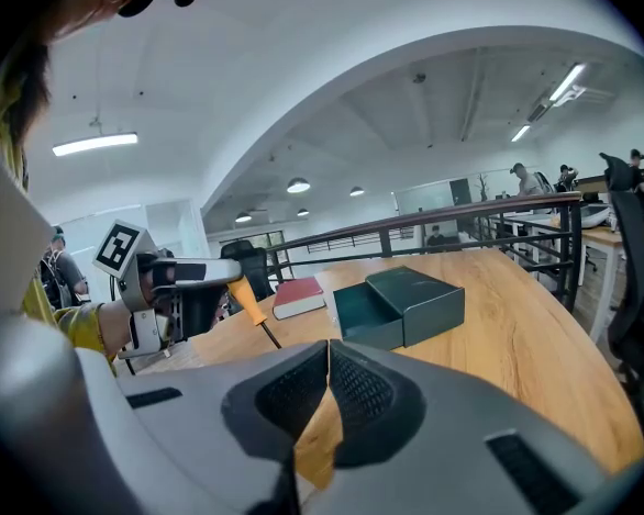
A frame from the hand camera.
How far is pixel (475,312) from pixel (298,308) in inches? Number only. -> 19.0
Compared with pixel (229,130), is pixel (382,233) closer to the camera? Yes or no? -> Yes
What's the depth to pixel (475,312) in inches? Number only. -> 10.8
Camera-to-pixel (426,175) range in inches? Number only. -> 179.3
Distance of pixel (433,126) from the lens in inches? Number only. -> 126.6
Give me the direct distance from pixel (426,175) to pixel (229,130). Measure in inches. Number only. -> 218.0
Tell me the distance between the camera and pixel (230,262). Measure in inches. Number only. -> 7.4
